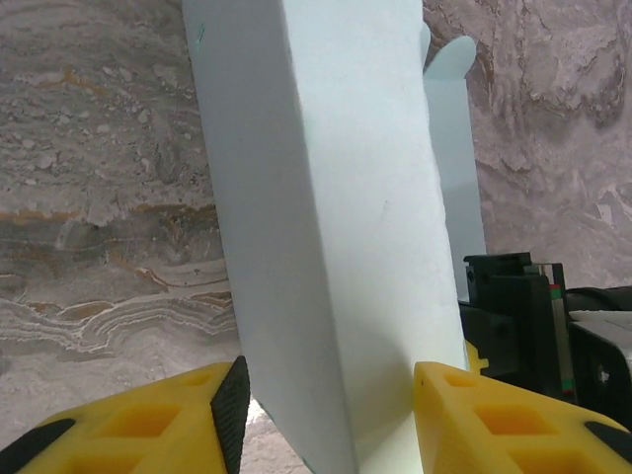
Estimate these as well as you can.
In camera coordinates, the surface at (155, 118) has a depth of 15.8 centimetres.
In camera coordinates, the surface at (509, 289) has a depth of 15.6 centimetres.
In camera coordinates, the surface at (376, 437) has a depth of 8.9 centimetres.
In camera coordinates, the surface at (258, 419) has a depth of 18.0 centimetres.
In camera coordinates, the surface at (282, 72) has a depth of 8.5 centimetres.
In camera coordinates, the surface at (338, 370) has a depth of 8.7 centimetres.
